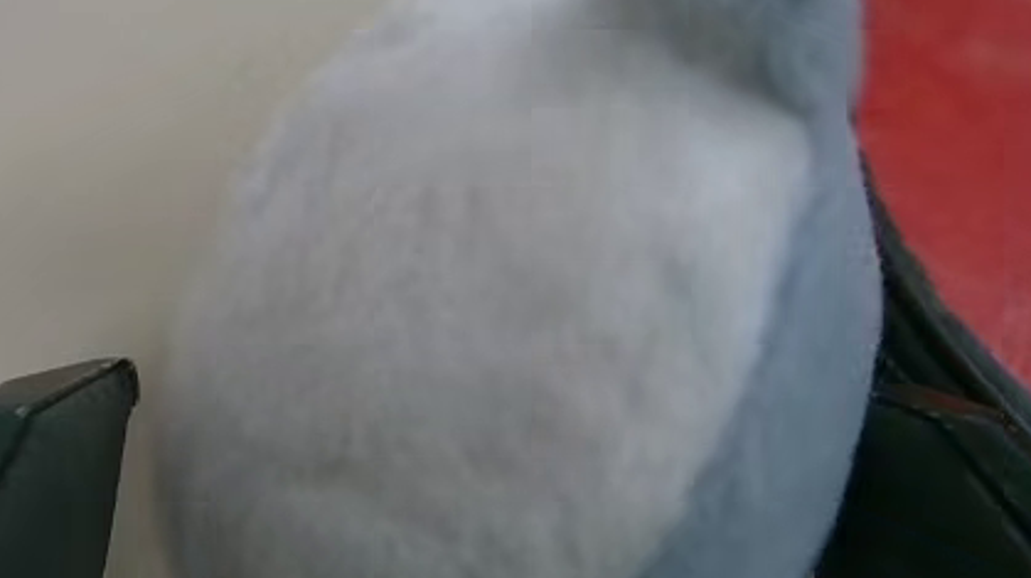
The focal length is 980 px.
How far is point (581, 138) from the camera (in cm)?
7.2
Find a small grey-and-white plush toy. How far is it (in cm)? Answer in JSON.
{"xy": [525, 343], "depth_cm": 6.9}
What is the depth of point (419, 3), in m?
0.095
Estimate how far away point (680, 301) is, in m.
0.066
